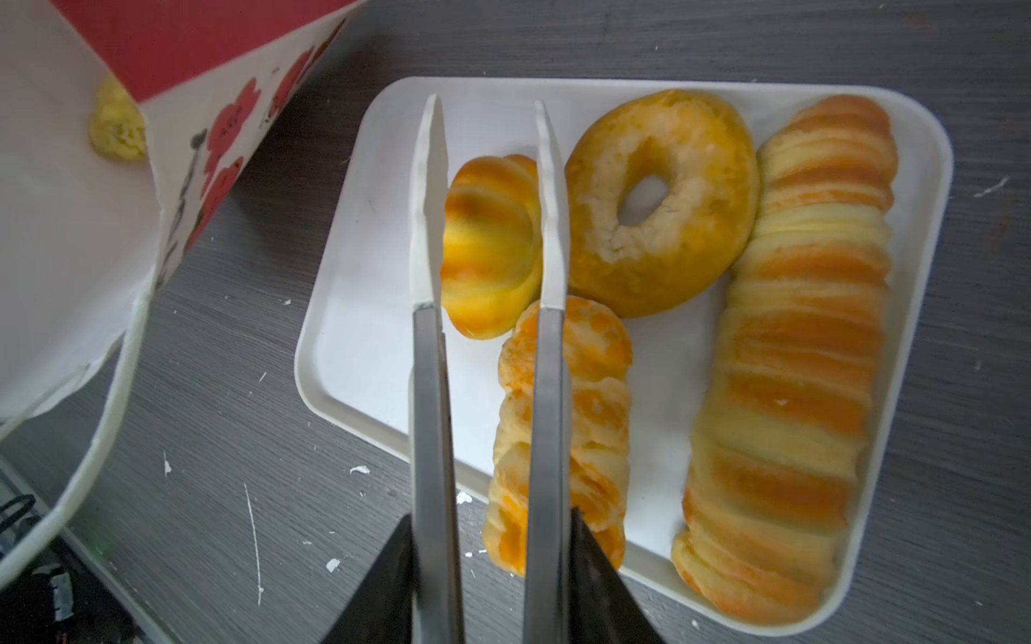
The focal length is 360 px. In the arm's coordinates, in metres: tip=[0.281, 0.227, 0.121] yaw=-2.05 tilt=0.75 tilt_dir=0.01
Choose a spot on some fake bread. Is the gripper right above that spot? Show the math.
Fake bread: at (696, 167)
Spot straight below the gripper: (487, 531)
Error right in the picture ≈ 0.066 m
Error up in the picture ≈ 0.120 m
Picture right, in the arm's axes = (cos(yaw), sin(yaw)) = (cos(-2.05), sin(-2.05)) = (-0.461, -0.887)
Picture up, in the arm's axes = (-sin(yaw), cos(yaw)) = (0.887, -0.461)
Move = error right × picture right + error up × picture up = 0.066 × (-0.461, -0.887) + 0.120 × (0.887, -0.461) = (0.076, -0.114) m
Target = tip + move = (0.281, 0.227) + (0.076, -0.114) = (0.357, 0.113) m
Length of the move = √(0.076² + (-0.114)²) = 0.137 m
Lined up (within 0.02 m)? 0.137 ≥ 0.02, so no
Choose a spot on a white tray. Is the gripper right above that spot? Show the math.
White tray: at (358, 344)
Spot straight below the gripper: (487, 531)
Error right in the picture ≈ -0.139 m
Error up in the picture ≈ 0.064 m
Picture right, in the arm's axes = (cos(yaw), sin(yaw)) = (cos(-2.05), sin(-2.05)) = (-0.461, -0.887)
Picture up, in the arm's axes = (-sin(yaw), cos(yaw)) = (0.887, -0.461)
Move = error right × picture right + error up × picture up = -0.139 × (-0.461, -0.887) + 0.064 × (0.887, -0.461) = (0.121, 0.094) m
Target = tip + move = (0.281, 0.227) + (0.121, 0.094) = (0.402, 0.321) m
Length of the move = √(0.121² + 0.094²) = 0.153 m
Lined up (within 0.02 m)? 0.153 ≥ 0.02, so no
